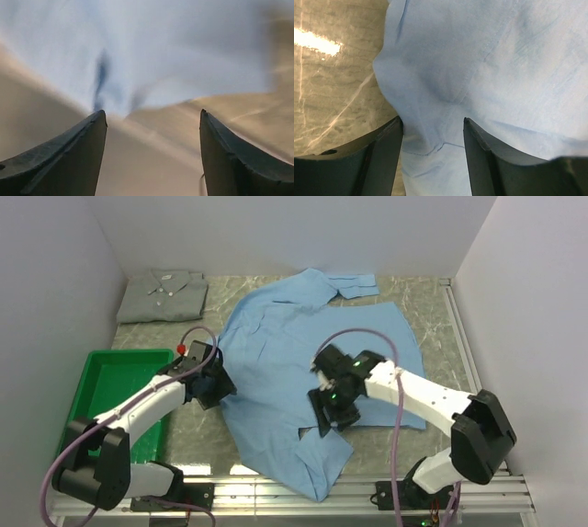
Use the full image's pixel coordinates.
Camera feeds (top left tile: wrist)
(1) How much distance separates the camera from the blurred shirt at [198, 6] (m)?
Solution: 0.185 m
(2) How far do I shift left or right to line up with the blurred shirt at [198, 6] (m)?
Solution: 0.029 m to the right
